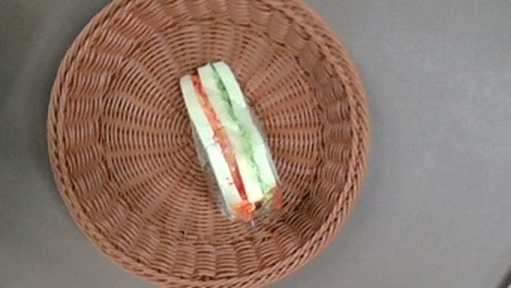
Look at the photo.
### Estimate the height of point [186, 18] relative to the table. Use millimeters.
~18 mm

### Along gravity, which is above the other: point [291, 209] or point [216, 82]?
point [216, 82]

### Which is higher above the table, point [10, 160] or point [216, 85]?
point [216, 85]

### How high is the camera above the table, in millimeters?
~584 mm

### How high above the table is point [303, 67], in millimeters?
~17 mm

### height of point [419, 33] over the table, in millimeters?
~0 mm

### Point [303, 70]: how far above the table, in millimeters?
~16 mm

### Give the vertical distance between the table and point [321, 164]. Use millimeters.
~20 mm

